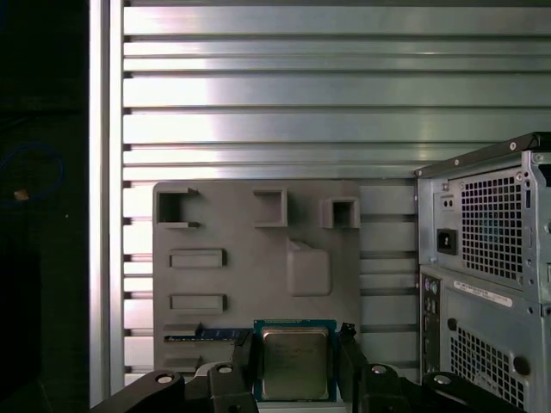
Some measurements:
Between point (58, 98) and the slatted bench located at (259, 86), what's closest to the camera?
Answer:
the slatted bench located at (259, 86)
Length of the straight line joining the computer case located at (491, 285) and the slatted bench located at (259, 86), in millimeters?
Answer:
288 mm
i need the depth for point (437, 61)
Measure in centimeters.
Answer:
37.4 cm
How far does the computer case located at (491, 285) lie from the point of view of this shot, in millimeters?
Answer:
252 mm
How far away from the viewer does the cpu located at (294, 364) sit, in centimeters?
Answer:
15.0 cm
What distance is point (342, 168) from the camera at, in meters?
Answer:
0.371 m
